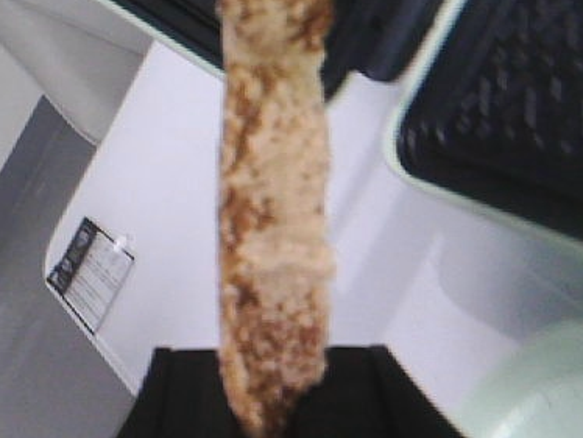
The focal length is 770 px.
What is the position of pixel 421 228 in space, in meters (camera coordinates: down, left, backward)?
(0.005, -0.067, -0.397)

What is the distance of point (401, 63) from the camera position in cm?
36.1

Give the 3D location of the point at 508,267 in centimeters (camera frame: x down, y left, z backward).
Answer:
(2.2, -9.8, -35.3)

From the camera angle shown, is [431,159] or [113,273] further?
[113,273]

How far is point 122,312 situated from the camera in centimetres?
57.3

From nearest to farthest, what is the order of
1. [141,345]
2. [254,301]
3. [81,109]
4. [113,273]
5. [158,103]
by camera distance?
[254,301] → [141,345] → [113,273] → [158,103] → [81,109]

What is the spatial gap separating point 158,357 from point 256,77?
0.042 meters

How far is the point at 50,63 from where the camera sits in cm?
97.7

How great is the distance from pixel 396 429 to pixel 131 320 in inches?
19.30

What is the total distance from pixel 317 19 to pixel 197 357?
0.048m

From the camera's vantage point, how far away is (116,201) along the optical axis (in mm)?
649

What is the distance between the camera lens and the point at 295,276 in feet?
0.302

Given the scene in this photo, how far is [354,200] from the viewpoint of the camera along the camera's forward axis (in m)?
0.442

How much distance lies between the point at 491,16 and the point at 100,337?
1.253 ft

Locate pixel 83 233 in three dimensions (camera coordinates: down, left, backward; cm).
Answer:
(1.2, 18.4, -67.1)

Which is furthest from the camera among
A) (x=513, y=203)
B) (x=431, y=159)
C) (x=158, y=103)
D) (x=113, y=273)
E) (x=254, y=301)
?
(x=158, y=103)

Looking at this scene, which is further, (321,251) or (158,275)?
(158,275)

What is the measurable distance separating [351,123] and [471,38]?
137 mm

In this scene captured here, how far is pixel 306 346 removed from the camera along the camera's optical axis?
9.4 centimetres

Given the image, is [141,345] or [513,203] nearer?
[513,203]

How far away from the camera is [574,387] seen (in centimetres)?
30.7

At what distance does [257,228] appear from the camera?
0.091 meters

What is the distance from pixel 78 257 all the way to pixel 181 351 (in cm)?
57.6
